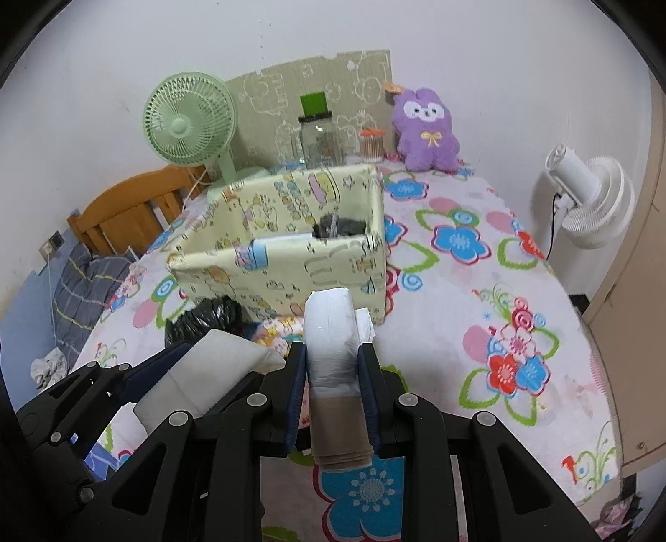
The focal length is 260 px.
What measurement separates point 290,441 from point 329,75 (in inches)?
26.73

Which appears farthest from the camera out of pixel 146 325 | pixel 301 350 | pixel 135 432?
pixel 146 325

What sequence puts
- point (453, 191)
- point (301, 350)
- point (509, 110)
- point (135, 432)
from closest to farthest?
point (301, 350) < point (135, 432) < point (453, 191) < point (509, 110)

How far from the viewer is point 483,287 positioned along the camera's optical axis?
246 millimetres

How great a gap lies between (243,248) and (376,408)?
0.502 ft

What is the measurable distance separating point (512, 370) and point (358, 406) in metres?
0.165

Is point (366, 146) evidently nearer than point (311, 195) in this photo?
No

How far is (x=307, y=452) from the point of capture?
0.156 metres

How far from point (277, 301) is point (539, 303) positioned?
27.4 centimetres

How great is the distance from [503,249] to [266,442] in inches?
13.36

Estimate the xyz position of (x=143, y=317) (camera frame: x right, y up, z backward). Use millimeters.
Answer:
(-279, -65, -299)

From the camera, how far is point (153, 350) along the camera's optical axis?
252 mm

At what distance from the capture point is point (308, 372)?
114 millimetres

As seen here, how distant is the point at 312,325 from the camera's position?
12.8 centimetres

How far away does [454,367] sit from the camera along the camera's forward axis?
0.621ft

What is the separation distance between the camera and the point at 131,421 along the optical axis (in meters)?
0.178

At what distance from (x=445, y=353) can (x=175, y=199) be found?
86.6 cm

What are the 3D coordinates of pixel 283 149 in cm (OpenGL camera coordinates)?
(-13.4, 33.1, -63.7)

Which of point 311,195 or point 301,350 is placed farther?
point 311,195

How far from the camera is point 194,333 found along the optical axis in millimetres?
221

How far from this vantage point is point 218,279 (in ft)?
0.693

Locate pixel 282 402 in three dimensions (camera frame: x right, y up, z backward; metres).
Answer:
(-0.016, -0.042, -0.075)
